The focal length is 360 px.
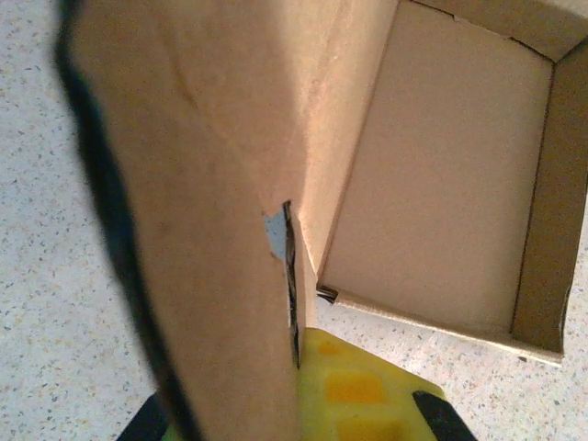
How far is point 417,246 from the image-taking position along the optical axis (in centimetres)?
28.2

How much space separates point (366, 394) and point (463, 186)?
26.7 cm

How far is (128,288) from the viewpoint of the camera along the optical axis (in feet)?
0.837

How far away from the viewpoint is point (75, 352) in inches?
9.68

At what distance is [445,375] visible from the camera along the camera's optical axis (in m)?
0.283

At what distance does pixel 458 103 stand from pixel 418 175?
0.077 m

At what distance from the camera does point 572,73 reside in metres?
0.299

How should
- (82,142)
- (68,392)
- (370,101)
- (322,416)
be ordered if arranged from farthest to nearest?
(370,101), (82,142), (68,392), (322,416)

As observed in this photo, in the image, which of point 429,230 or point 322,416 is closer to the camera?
point 322,416

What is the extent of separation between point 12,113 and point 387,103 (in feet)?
0.938

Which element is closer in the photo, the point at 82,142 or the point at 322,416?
the point at 322,416

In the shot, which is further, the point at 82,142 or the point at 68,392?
the point at 82,142

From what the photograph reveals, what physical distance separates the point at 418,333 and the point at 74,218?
0.275 metres

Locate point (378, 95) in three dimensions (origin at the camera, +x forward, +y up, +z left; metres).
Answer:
(0.297, 0.104, -0.071)

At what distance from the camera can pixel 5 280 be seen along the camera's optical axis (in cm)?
24.4

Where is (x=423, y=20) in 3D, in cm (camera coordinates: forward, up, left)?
(31.2, 17.6, -11.4)

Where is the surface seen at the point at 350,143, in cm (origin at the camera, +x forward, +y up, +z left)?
(27.8, 5.9, -4.4)

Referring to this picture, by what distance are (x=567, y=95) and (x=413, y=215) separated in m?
0.170

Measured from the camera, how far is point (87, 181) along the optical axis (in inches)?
10.23

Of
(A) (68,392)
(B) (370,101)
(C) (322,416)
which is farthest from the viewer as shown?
(B) (370,101)

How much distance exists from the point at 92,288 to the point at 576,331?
39.3 centimetres

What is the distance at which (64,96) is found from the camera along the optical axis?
0.264m

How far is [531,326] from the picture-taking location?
0.881 feet
